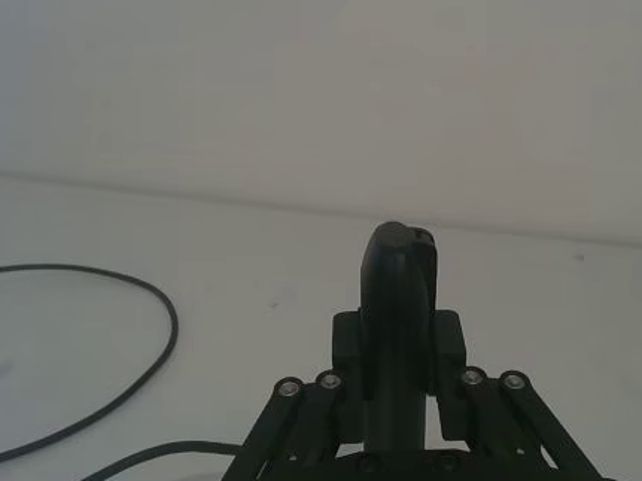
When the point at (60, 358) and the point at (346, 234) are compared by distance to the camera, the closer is the point at (60, 358).
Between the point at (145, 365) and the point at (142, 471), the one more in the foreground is the point at (142, 471).
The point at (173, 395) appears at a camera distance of 34.7 cm.
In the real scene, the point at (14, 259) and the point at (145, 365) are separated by 17.7 cm, point to point.
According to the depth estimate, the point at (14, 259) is 47.1 cm from the camera.
